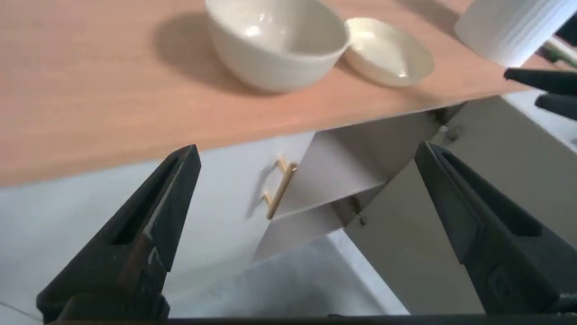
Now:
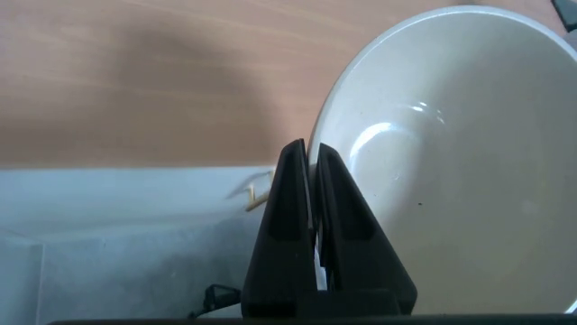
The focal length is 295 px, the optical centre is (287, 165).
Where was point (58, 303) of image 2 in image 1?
out of view
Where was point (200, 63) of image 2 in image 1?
[189, 70]
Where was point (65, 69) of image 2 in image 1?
[78, 94]
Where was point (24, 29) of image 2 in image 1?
[40, 72]
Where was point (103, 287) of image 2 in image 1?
out of view
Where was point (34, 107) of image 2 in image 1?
[58, 125]
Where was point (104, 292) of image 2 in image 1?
out of view
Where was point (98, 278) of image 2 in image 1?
out of view
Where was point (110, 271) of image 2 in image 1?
out of view
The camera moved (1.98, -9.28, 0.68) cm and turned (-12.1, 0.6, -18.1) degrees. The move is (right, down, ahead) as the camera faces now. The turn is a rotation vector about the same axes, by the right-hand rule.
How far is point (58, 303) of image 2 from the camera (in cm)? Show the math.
Match in image 1: out of view, so can't triangulate
Estimated depth ≈ 75.0 cm
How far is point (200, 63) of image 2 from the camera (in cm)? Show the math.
Match in image 1: (189, 70)
Lens distortion: small
Corrected for the turn = (189, 70) rotated by (12.1, -0.6, 18.1) degrees = (223, -35)
Disparity in y = -35 - 63 = -98 px
Pixels from centre = -35 - 165 = -200 px
Depth = (focal length * move down - pixels from centre * move ahead) / disparity = (295 * (-9.28) - (-200) * 0.68) / (-98) = (-2737.6 - (-136)) / (-98) = -2601.6 / (-98) = 26.5 cm
